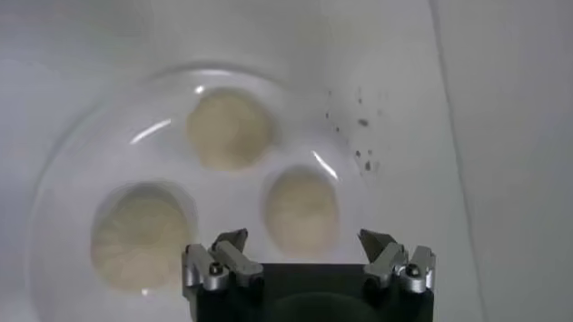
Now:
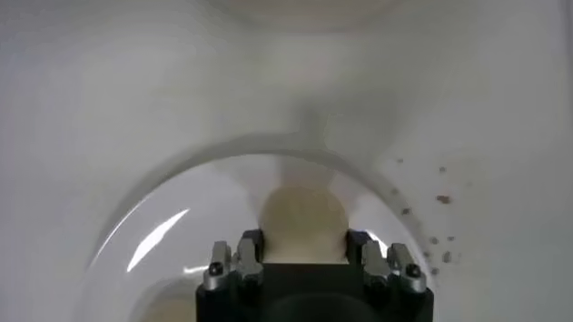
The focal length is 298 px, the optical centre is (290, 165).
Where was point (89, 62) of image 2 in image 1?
out of view
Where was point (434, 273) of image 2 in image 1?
[360, 181]
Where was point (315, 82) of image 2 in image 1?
out of view
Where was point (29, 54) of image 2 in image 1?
out of view
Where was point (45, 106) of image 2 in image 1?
out of view
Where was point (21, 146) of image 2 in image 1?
out of view
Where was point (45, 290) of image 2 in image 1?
out of view
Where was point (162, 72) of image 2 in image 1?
out of view
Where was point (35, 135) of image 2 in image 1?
out of view
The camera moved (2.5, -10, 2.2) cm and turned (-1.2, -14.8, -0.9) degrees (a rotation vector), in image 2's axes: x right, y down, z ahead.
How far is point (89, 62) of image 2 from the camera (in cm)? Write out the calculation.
In image 1: out of view, so can't triangulate
Depth by eye ≈ 30.7 cm
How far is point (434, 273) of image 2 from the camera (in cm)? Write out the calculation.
In image 1: (360, 181)
Lens distortion: small
Corrected for the turn = (360, 181) rotated by (1.2, 14.8, 0.9) degrees = (448, 178)
Disparity in y = 178 − 273 = -95 px
Pixels from centre = 178 − 165 = 13 px
Depth = (focal length × move down − pixels from centre × move ahead) ÷ disparity = (298 × (-10) − 13 × 2.2) ÷ (-95) = (-2980 − 28.6) ÷ (-95) = -3008.6 ÷ (-95) = 31.7 cm
